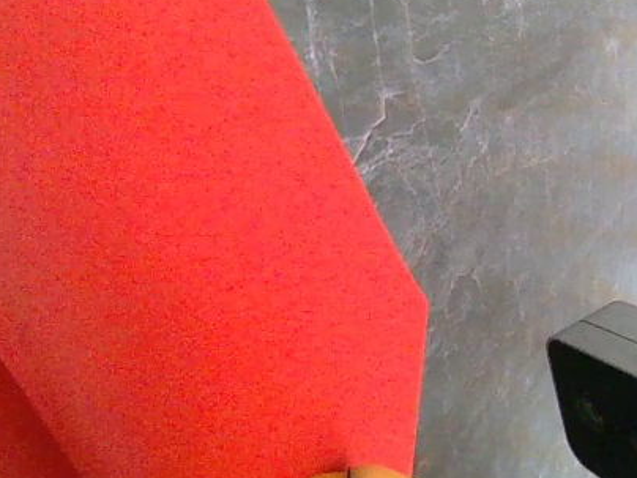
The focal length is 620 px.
farther item, the spot at pixel (454, 433) vs the red paper at (142, 205) ... the spot at pixel (454, 433)
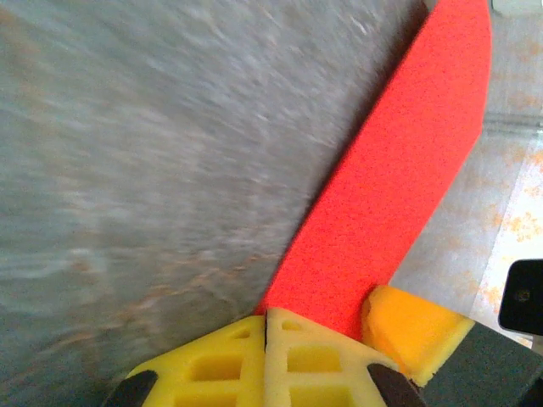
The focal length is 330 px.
farther item, the spot at pixel (257, 365) vs the red paper at (407, 169) ... the red paper at (407, 169)
